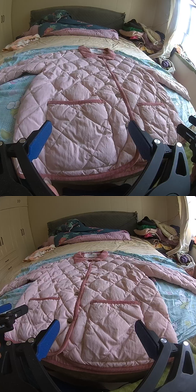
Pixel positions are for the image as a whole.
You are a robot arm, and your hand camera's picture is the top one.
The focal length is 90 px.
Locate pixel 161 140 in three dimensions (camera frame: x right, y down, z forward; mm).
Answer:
(177, 116, 191)

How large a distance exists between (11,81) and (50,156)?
0.356m

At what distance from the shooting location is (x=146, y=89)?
1.107 feet

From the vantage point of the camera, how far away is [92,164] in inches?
5.87

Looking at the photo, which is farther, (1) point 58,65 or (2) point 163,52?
(2) point 163,52

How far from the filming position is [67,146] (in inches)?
6.25

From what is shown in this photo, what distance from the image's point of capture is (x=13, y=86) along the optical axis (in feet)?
0.811

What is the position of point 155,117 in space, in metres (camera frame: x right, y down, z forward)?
(0.180, 0.058, 0.243)

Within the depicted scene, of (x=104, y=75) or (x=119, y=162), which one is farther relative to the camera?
(x=104, y=75)

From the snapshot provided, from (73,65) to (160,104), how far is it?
1.255ft

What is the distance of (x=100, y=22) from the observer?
1.504m

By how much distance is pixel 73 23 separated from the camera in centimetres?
107.7

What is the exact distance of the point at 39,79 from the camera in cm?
25.6

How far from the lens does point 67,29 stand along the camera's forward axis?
0.972 meters

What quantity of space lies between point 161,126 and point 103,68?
0.328 metres

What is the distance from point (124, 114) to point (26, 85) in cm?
34.8

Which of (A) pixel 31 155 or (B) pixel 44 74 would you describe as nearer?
(A) pixel 31 155
